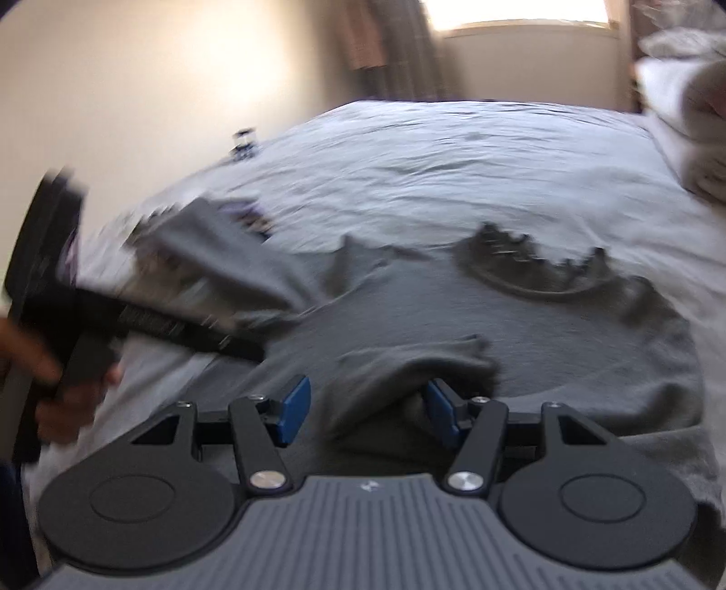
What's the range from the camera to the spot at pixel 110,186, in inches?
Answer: Roughly 51.5 inches.
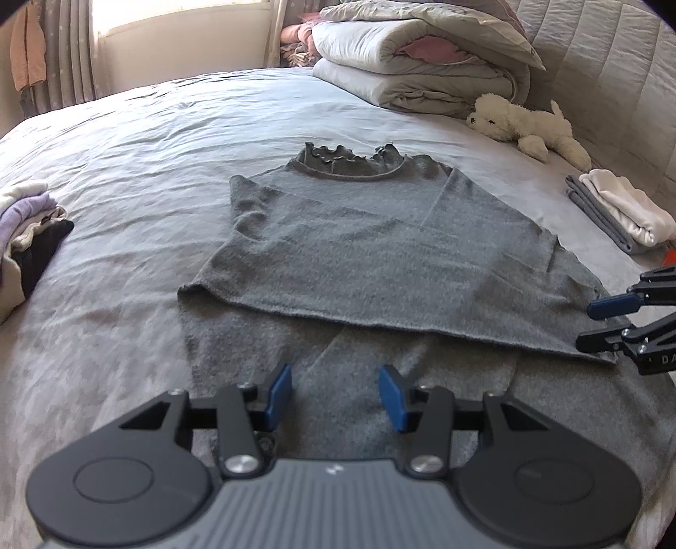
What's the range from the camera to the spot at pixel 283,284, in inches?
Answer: Roughly 8.3 inches.
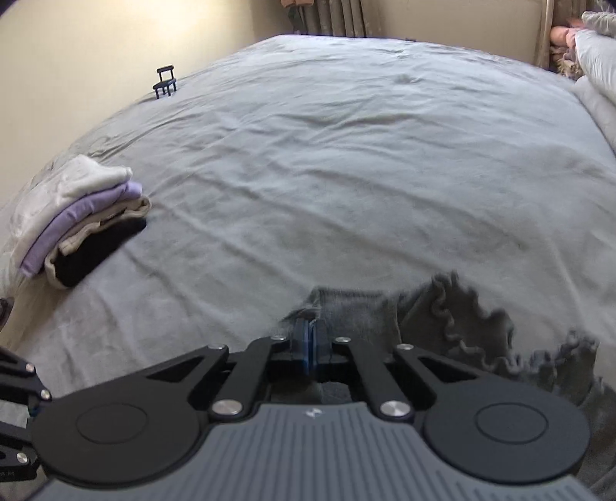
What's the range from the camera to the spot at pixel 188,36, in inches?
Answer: Roughly 53.8 inches.
